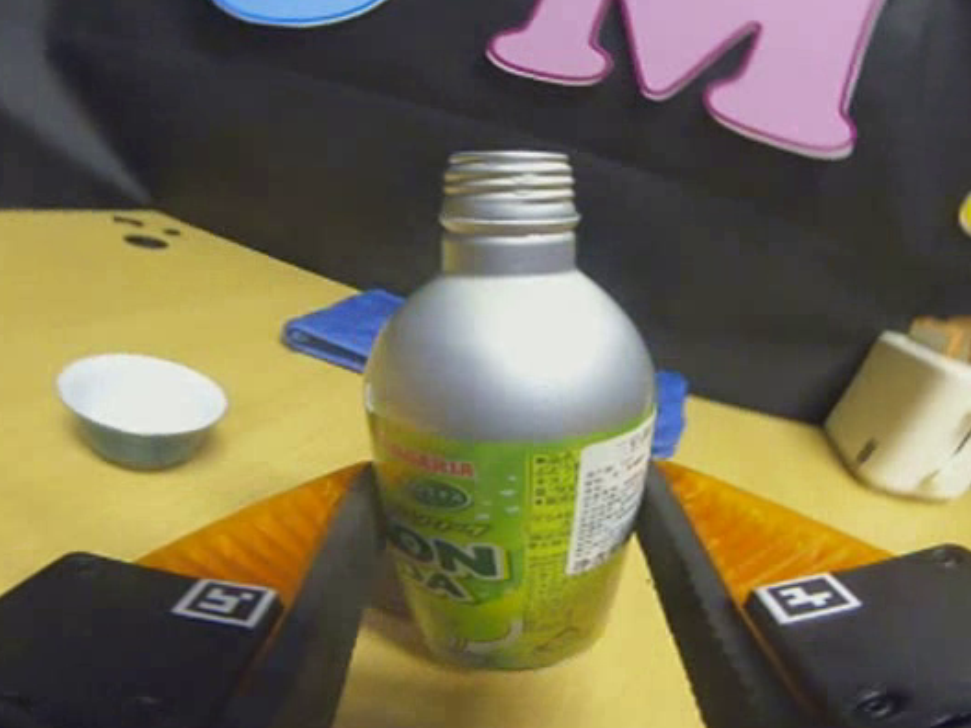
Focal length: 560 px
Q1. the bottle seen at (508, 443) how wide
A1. about 6 cm

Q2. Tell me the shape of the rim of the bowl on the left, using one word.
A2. Round

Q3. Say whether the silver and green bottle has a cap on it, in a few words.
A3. No, it's uncapped.

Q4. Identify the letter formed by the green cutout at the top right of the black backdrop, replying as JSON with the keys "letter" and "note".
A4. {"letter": "M", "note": "The cutout is pink, not green."}

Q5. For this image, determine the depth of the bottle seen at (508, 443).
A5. about 10 cm

